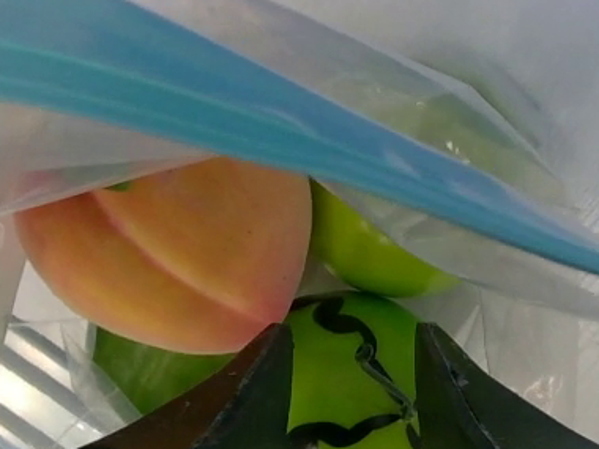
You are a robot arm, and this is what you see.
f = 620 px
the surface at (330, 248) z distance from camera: 19.0 cm
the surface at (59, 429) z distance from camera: 31.1 cm
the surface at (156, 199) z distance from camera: 14.5 cm
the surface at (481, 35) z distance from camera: 23.2 cm
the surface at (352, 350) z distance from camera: 17.6 cm
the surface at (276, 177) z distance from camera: 16.2 cm
